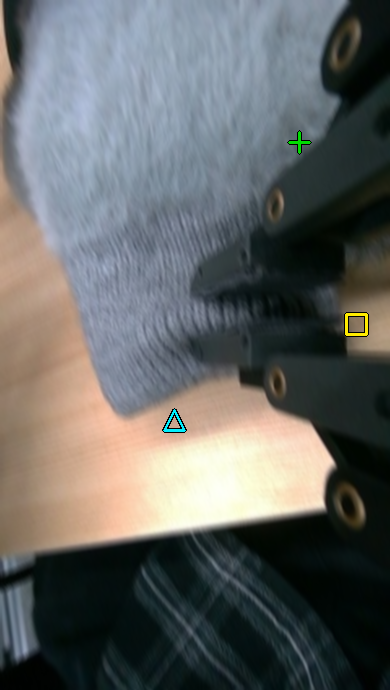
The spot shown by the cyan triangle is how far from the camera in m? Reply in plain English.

About 0.144 metres.

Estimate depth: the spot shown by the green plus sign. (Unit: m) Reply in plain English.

It's about 0.099 metres away.

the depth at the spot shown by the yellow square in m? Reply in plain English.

I'd say 0.113 metres.

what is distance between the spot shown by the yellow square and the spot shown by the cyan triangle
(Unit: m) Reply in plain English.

I'd say 0.077 metres.

